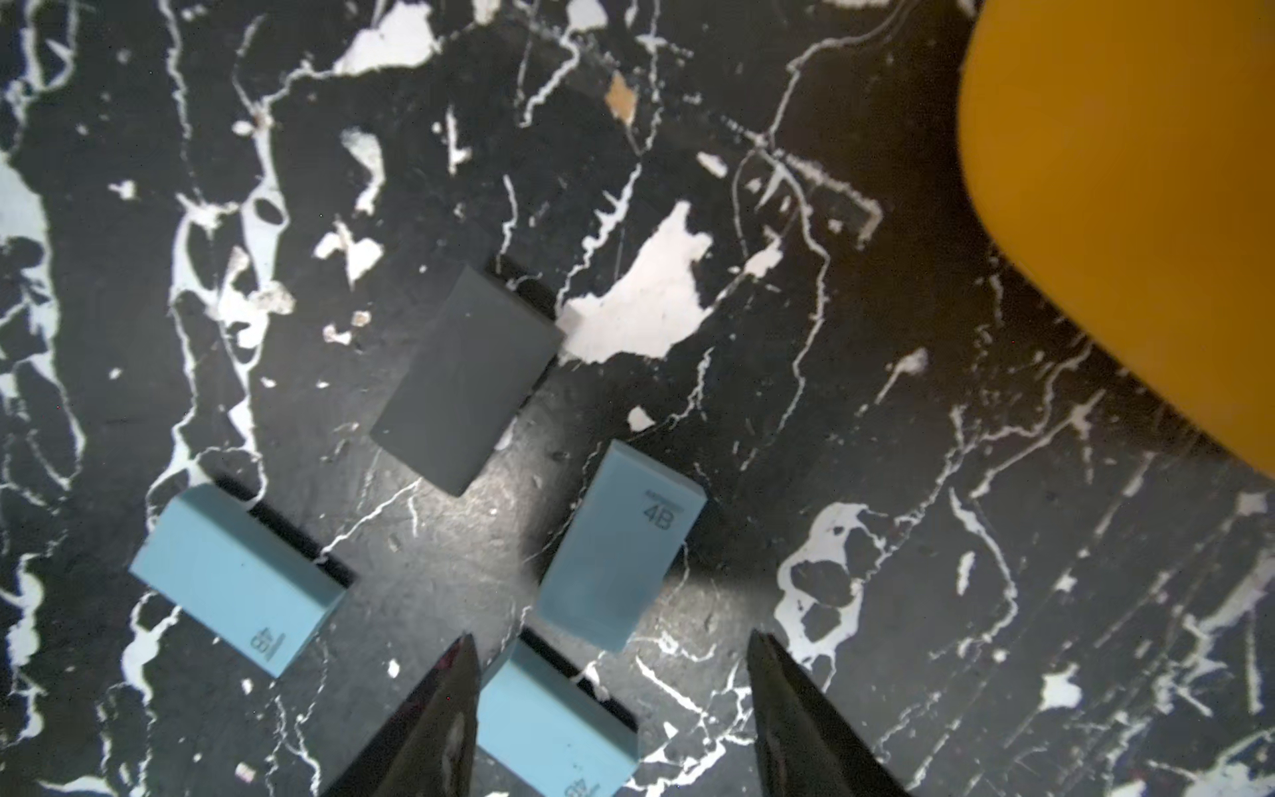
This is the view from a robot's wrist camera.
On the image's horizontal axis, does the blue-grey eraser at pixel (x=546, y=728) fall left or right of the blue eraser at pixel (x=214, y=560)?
right
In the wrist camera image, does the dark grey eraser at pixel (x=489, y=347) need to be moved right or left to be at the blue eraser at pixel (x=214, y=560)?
left
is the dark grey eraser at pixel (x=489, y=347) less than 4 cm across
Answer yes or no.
yes
